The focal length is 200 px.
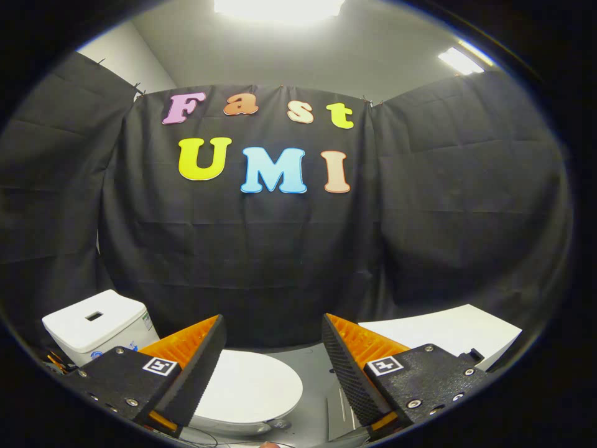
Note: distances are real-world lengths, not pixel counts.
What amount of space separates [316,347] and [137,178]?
5.297ft

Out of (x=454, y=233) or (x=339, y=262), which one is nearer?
(x=454, y=233)

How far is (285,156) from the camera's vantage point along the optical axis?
111.0cm

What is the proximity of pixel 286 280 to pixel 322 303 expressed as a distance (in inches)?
11.32

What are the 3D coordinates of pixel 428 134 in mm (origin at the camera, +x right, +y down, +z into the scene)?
(753, -586, 880)

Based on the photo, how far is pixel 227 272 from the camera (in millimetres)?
977

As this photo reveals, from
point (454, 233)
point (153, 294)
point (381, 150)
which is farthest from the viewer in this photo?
point (381, 150)

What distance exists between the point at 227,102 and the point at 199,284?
135.5 centimetres

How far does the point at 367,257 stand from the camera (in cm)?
114.0

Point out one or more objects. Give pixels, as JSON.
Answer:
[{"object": "white boxy cistern", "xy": [93, 320]}, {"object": "smooth white oval toilet lid", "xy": [249, 386]}]

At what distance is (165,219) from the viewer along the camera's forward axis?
3.054 ft

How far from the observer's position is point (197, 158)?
3.327 feet

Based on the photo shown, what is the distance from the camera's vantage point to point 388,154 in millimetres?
1127

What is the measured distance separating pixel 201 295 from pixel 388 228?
1090mm

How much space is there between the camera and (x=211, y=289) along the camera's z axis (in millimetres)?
953

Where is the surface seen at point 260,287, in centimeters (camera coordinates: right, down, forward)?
(-19.7, 38.1, 101.0)

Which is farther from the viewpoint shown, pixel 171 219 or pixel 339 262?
pixel 339 262

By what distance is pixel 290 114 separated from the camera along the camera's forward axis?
1175mm
